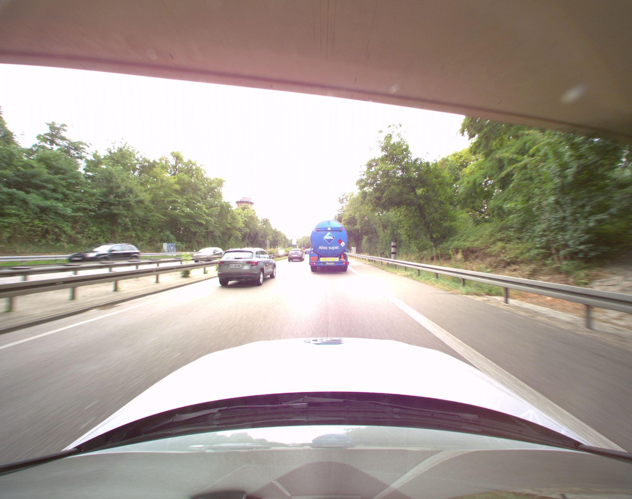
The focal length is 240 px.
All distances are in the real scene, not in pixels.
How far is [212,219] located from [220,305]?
43570 millimetres

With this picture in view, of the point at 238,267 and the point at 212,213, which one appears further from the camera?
the point at 212,213

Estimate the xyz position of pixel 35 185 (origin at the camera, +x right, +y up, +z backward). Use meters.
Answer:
(-25.64, 5.53, -21.27)

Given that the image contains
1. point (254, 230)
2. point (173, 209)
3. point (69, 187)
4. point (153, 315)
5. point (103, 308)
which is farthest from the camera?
point (254, 230)

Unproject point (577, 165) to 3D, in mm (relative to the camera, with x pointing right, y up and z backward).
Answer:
(8521, 2713, -7847)

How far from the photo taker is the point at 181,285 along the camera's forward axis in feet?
33.8

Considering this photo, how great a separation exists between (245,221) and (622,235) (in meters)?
72.7

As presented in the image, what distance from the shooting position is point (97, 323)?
496cm

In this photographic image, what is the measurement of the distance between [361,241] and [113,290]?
47.1 m

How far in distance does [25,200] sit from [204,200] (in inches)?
957

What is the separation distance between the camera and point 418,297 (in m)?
7.39

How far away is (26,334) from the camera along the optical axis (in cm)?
438

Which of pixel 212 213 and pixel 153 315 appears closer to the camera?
pixel 153 315

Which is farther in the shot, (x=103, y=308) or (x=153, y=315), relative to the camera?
(x=103, y=308)

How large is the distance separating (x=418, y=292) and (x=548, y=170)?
676cm

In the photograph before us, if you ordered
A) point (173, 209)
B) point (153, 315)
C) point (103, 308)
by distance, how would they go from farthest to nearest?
point (173, 209)
point (103, 308)
point (153, 315)

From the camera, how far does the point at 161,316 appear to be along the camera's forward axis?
18.2 feet

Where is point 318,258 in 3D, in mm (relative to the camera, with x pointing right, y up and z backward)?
(-114, -647, -14941)

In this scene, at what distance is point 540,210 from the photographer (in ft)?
31.5

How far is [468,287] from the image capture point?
26.9 ft

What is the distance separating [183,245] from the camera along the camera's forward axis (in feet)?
135

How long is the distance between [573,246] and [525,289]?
4.72m

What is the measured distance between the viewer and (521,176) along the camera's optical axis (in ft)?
34.4
